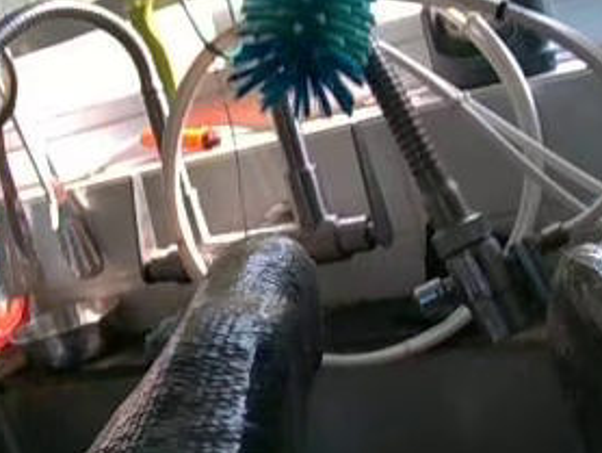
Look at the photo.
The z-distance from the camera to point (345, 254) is 54.0 centimetres.
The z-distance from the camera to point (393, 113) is 36.9 centimetres.
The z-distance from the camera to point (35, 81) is 69.9 centimetres.
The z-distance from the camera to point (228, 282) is 8.5 centimetres.
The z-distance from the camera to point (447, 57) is 56.0 centimetres.
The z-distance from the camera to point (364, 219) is 53.1 centimetres.
